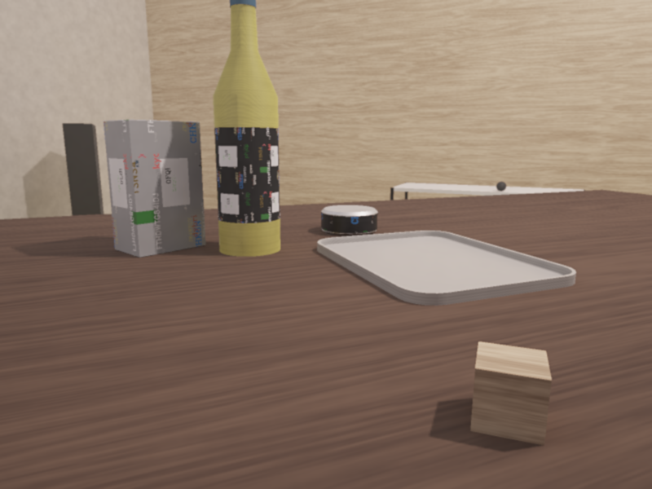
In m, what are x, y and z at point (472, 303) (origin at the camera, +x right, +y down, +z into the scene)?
(0.125, 0.051, 0.412)

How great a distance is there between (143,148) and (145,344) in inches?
11.68

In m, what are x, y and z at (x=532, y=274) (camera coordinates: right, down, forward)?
(0.211, 0.030, 0.492)

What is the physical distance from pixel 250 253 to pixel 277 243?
0.040 metres

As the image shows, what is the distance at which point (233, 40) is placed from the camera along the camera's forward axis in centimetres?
54.8

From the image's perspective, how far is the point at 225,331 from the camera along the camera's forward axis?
13.78 inches

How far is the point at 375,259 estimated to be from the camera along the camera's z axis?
550 millimetres

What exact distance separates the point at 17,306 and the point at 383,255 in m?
0.368

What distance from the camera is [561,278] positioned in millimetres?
455

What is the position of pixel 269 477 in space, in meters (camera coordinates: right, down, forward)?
(-0.023, 0.096, 0.198)

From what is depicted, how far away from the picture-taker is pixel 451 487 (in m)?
0.193

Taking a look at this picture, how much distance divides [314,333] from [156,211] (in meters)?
0.316

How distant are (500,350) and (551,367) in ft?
0.247

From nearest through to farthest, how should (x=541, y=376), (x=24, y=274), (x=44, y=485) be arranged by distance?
(x=44, y=485) → (x=541, y=376) → (x=24, y=274)

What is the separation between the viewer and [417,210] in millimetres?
956

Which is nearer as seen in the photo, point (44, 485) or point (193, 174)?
point (44, 485)

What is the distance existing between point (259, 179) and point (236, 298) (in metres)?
0.185

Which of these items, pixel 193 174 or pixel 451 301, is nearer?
pixel 451 301

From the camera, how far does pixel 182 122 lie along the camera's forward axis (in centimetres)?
58.1

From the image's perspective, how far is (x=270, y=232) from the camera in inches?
22.90

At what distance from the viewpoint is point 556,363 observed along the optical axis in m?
0.302

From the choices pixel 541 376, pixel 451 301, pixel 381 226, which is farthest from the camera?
pixel 381 226
